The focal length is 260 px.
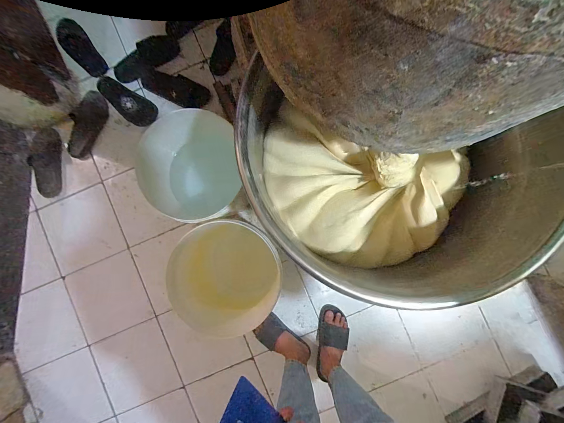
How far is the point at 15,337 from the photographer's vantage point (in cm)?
103.5

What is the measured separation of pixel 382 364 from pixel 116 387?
1.08 m

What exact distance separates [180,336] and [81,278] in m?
0.43

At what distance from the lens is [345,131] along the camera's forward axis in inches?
11.37

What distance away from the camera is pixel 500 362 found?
1.03 m

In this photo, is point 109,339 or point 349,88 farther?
point 109,339

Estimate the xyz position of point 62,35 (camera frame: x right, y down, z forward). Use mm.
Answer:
(-799, -642, 955)

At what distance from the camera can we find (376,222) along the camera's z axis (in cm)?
55.1

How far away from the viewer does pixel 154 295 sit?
1025 millimetres

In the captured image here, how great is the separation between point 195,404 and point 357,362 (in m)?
0.66

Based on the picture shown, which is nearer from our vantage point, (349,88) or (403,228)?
(349,88)

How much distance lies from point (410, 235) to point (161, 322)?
97.3 centimetres

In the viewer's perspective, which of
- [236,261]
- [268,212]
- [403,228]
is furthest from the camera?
[236,261]

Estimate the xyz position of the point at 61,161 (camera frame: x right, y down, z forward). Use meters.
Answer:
(-0.824, -0.187, 0.979)

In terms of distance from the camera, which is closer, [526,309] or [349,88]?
[349,88]

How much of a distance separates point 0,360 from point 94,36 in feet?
4.14

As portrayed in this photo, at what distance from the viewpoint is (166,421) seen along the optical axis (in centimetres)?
116.5

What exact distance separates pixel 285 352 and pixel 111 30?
134.9cm

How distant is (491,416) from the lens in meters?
0.92

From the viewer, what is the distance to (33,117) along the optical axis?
0.84 metres

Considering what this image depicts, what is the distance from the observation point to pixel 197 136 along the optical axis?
91.2cm

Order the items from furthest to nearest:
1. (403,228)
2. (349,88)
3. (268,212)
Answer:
1. (403,228)
2. (268,212)
3. (349,88)

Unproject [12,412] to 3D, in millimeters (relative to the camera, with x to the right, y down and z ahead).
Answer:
(-1082, 808, 1055)
